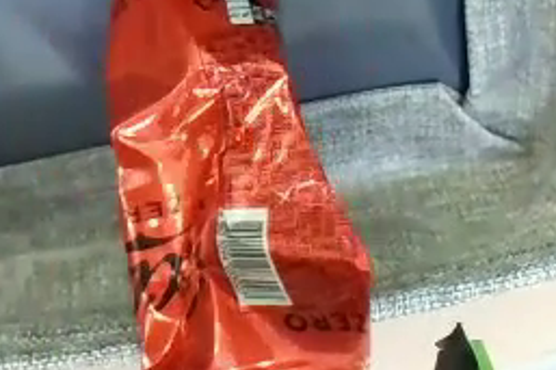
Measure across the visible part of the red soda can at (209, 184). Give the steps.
Actual span ≈ 5.1 cm
Edge pixels: (119, 198), (320, 167)
Span in pixels = √((320 - 119)² + (198 - 167)²) = 203 px
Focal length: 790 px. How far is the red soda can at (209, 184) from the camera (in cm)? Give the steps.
Depth = focal length · actual span / span in pixels = 790 · 5.1 / 203 = 19.8 cm
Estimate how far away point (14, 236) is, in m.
0.28
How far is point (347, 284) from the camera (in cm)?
18.6
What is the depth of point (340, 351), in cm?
17.1
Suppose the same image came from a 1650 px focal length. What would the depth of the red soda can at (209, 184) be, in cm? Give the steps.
Depth = focal length · actual span / span in pixels = 1650 · 5.1 / 203 = 41.5 cm
